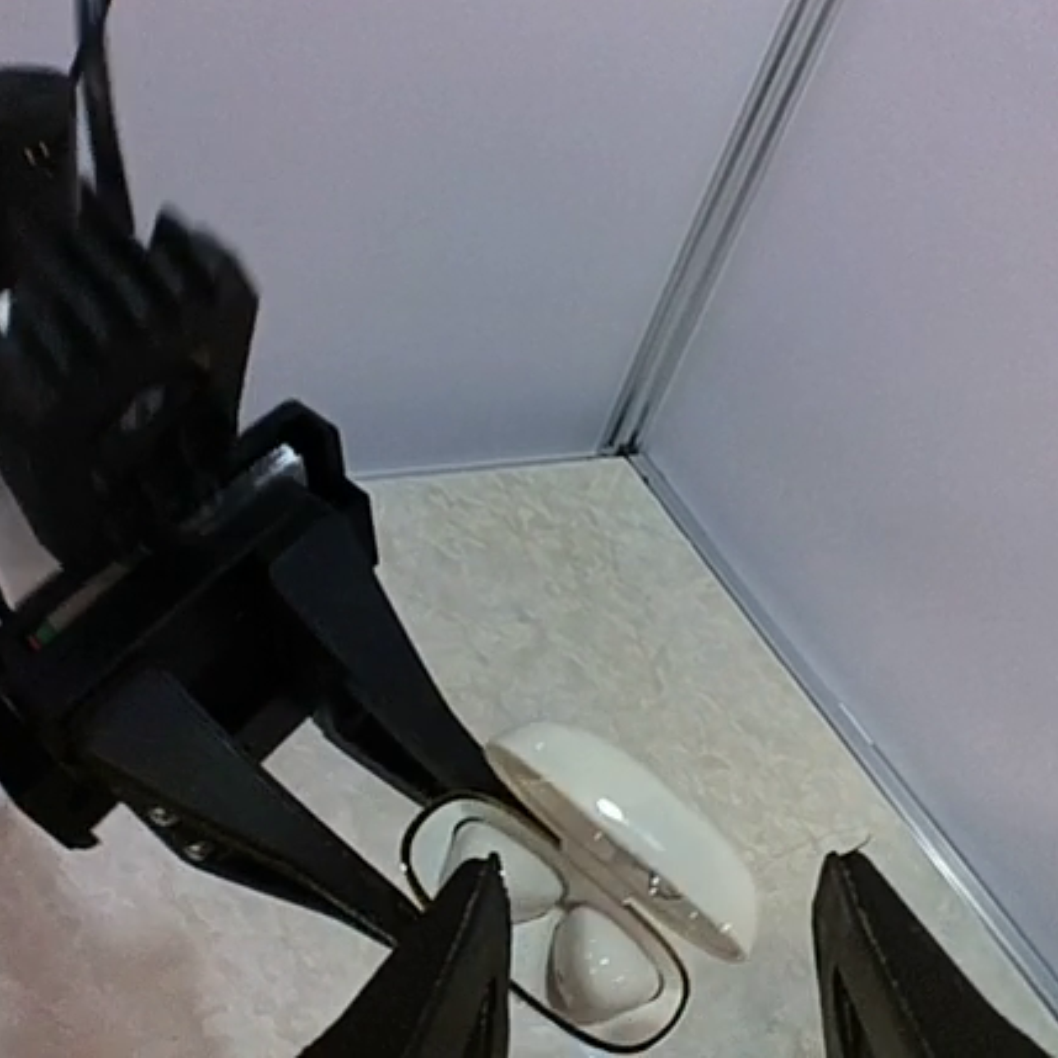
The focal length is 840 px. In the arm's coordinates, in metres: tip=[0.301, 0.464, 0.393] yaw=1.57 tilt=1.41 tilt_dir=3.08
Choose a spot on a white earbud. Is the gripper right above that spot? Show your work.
White earbud: at (602, 972)
Where the gripper would land: (598, 967)
Gap right in the picture ≈ 0.001 m
Gap up in the picture ≈ -0.001 m
Picture right, in the arm's axes = (cos(yaw), sin(yaw)) = (cos(1.57), sin(1.57)) = (0.001, 1.000)
Picture up, in the arm's axes = (-sin(yaw), cos(yaw)) = (-1.000, 0.001)
Move = gap right × picture right + gap up × picture up = 0.001 × (0.001, 1.000) + (-0.001) × (-1.000, 0.001) = (0.001, 0.001) m
Goal = tip + move = (0.301, 0.464) + (0.001, 0.001) = (0.302, 0.465) m
Distance to move = √(0.001² + 0.001²) = 0.001 m
Lined up (within 0.02 m)? 0.001 < 0.02, so yes
